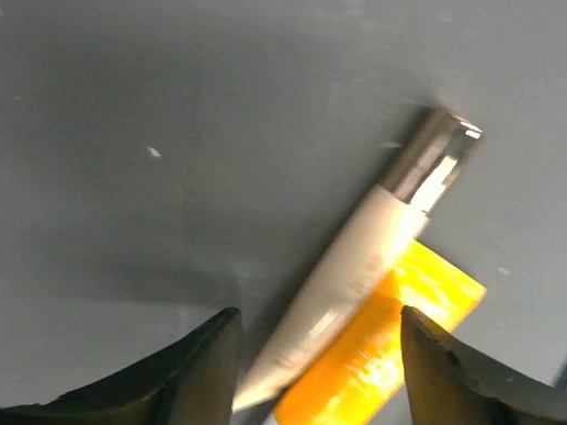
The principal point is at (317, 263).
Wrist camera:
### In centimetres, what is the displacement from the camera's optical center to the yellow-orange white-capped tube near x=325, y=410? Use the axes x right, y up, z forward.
(0.3, -5.7, 16.5)

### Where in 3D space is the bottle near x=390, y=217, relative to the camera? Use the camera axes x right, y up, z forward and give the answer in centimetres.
(2.2, 1.4, 13.0)

